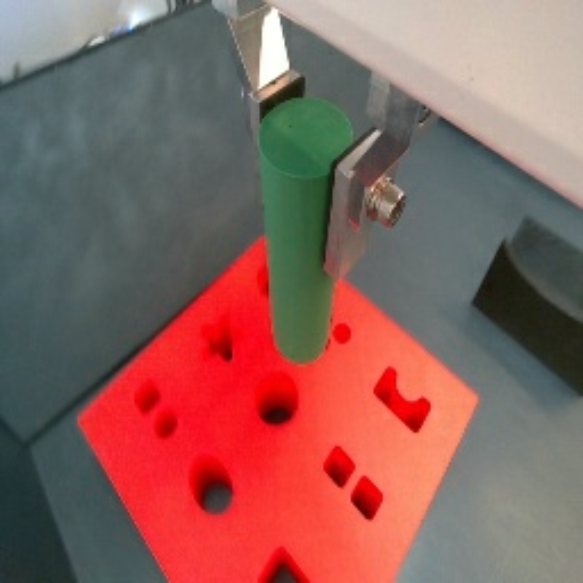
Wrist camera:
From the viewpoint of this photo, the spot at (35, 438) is 323 millimeters away.
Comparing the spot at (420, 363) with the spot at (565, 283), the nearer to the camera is the spot at (420, 363).
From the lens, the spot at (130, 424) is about 279 millimeters away.
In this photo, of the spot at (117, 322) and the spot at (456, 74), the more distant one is the spot at (117, 322).
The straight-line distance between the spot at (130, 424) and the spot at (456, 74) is 284 millimeters.
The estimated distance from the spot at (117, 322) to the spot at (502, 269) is 385 millimeters.
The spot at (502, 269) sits 351 millimeters from the camera.
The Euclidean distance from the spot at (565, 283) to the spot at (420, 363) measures 222 millimeters.
